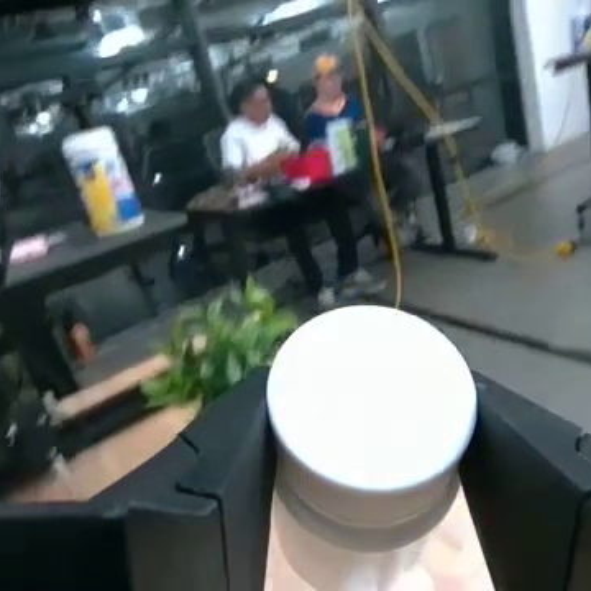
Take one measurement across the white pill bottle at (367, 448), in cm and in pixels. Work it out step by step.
True span ≈ 2.7 cm
Edges: (278, 448), (465, 448)
Span in pixels = 465 − 278 = 187 px
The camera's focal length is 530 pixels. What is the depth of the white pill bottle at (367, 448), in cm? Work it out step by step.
Distance from the camera = focal length × true span ÷ span in pixels = 530 × 2.7 ÷ 187 = 7.7 cm
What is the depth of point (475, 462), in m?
0.088
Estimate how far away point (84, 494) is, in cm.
54.5
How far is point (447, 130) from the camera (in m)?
3.106
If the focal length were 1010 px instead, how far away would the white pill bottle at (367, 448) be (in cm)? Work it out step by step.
Distance from the camera = focal length × true span ÷ span in pixels = 1010 × 2.7 ÷ 187 = 14.6 cm
